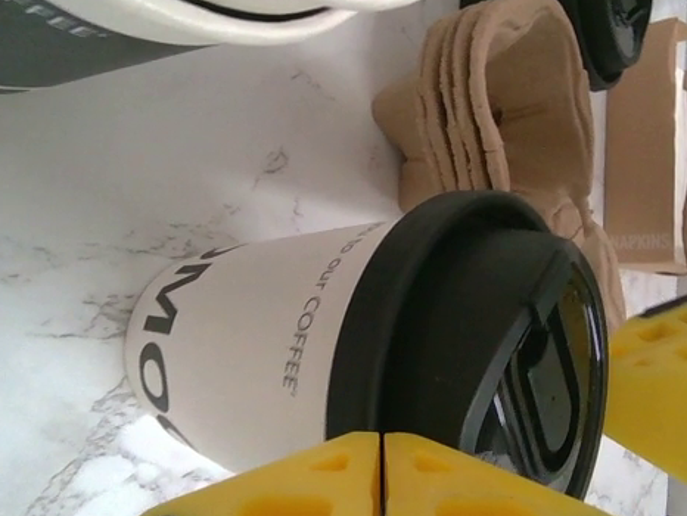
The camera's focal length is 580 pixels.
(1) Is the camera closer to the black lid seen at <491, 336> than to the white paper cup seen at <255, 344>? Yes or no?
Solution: yes
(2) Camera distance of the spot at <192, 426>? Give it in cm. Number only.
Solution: 14.7
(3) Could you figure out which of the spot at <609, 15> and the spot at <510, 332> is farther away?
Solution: spot at <609, 15>
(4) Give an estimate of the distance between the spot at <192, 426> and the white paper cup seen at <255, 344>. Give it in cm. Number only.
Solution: 4.2
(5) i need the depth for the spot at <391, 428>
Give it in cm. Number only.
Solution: 9.5
